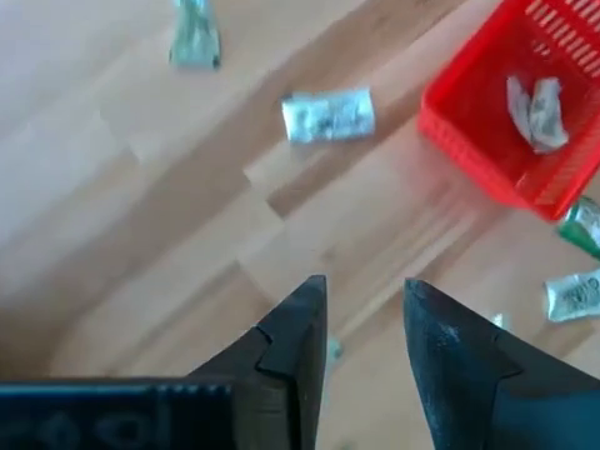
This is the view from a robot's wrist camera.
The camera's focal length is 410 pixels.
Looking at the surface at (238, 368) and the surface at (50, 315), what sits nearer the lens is the surface at (238, 368).
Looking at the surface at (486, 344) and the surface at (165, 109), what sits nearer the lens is the surface at (486, 344).
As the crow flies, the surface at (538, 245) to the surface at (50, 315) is 33.6cm.
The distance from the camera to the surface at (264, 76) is 28.1cm.
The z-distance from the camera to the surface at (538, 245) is 28.8cm.
